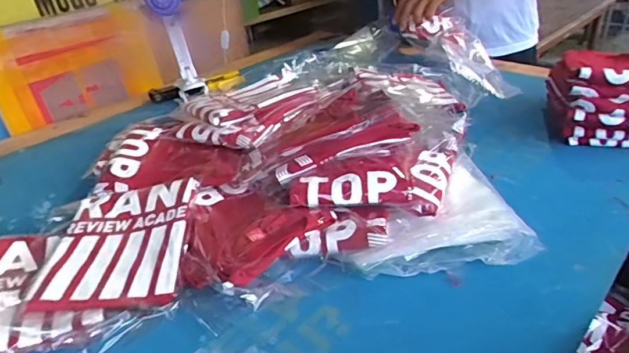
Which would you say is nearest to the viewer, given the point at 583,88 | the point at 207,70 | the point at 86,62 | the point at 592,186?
the point at 592,186

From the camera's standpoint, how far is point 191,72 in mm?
1198

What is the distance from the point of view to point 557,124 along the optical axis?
851 millimetres

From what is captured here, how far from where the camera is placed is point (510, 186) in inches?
29.38

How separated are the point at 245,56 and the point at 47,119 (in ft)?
2.269

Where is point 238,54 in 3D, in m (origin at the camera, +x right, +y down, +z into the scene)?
(-0.271, -0.440, 1.671)

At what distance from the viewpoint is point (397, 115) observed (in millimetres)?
781

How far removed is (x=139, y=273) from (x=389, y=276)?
0.334m

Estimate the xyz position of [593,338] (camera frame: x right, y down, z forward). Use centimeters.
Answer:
(37.5, 21.9, 58.6)

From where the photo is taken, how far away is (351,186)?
686 mm

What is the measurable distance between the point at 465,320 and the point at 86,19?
128.2cm

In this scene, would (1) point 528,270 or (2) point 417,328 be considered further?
(1) point 528,270

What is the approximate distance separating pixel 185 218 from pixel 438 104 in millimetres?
588

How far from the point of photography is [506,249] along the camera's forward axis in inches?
23.85

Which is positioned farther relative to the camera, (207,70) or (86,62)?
(207,70)

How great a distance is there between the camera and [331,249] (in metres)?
0.639

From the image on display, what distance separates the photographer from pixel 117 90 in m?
1.395

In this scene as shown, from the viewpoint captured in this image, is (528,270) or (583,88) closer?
(528,270)

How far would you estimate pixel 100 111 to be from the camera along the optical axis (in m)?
1.269

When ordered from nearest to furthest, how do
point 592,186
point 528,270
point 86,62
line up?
1. point 528,270
2. point 592,186
3. point 86,62

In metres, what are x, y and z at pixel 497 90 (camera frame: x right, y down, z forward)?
(0.438, -0.207, 1.066)

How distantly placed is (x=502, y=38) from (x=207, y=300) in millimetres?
1212

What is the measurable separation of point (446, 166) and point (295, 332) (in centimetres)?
39.1
